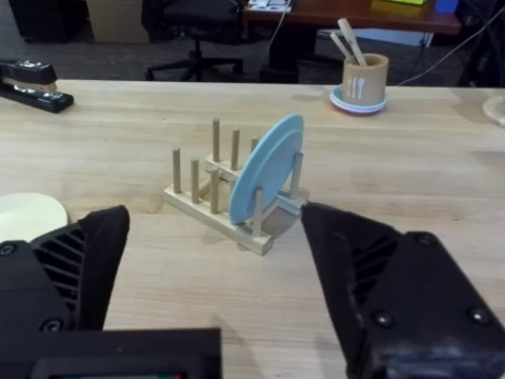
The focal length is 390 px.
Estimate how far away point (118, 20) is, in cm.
308.6
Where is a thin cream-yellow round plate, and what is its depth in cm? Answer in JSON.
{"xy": [17, 216], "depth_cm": 40.4}
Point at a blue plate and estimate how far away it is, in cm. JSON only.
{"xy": [267, 167], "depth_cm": 32.0}
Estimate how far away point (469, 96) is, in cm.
59.6
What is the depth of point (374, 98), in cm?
54.0
